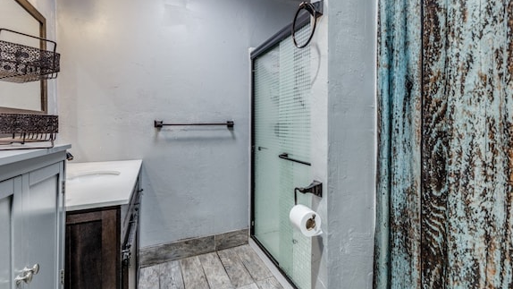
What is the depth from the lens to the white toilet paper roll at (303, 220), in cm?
93.4
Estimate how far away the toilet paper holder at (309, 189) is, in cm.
95.2
